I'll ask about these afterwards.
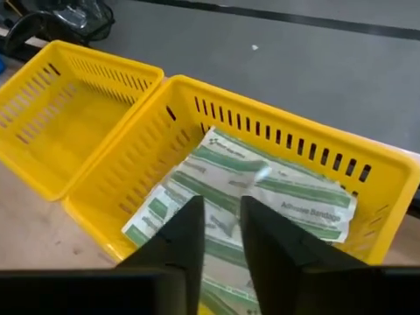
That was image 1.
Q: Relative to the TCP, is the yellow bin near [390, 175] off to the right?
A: Yes
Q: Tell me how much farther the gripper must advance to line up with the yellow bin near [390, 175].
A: 25 mm
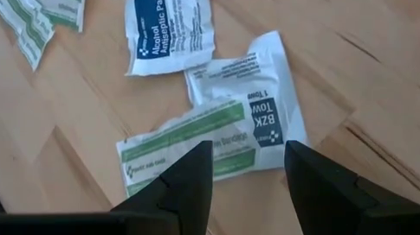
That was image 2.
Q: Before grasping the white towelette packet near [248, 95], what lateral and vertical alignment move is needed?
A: 1 mm left and 16 mm up
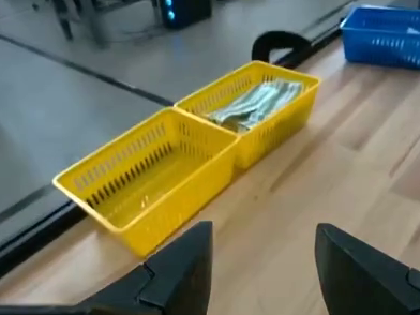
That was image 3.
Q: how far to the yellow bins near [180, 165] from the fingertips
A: 315 mm
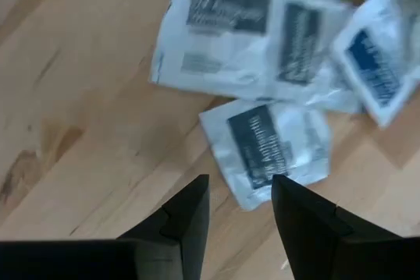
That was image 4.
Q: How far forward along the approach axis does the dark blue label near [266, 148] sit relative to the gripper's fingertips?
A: 14 mm
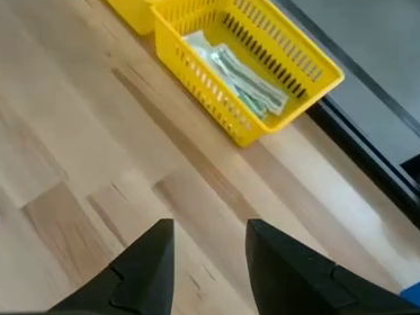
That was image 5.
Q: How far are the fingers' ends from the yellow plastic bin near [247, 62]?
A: 300 mm
